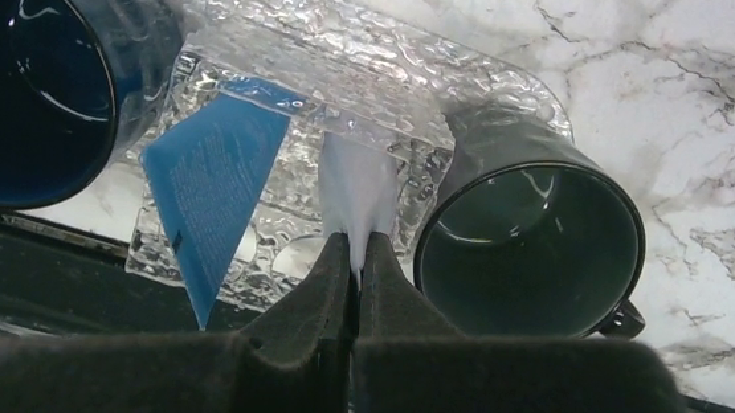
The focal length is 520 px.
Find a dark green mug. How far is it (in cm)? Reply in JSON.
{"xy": [530, 248], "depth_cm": 27.1}
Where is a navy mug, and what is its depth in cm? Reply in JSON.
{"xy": [70, 39], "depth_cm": 23.5}
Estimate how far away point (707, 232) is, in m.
0.307
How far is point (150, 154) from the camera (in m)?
0.112
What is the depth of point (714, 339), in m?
0.343
